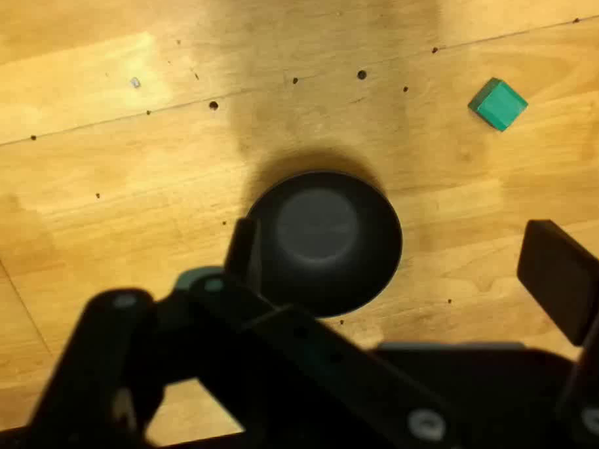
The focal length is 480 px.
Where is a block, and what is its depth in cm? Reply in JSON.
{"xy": [498, 105], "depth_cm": 44.8}
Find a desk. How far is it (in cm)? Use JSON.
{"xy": [49, 239], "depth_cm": 49.7}
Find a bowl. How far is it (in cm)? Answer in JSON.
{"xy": [327, 242], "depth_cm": 50.3}
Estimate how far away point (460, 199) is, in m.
0.496
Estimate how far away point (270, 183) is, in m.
0.482
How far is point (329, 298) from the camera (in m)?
0.497
